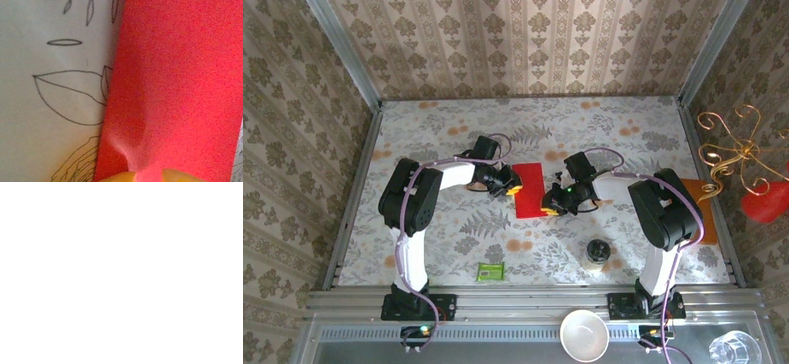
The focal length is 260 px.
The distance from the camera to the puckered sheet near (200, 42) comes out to 8.4 cm.
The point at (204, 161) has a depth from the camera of 12.4 cm.
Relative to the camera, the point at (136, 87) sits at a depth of 7.5 cm.
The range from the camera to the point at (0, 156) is 5.8 cm.
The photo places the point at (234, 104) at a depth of 12.0 cm.
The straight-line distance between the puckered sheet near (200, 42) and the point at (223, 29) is 1.3 cm.
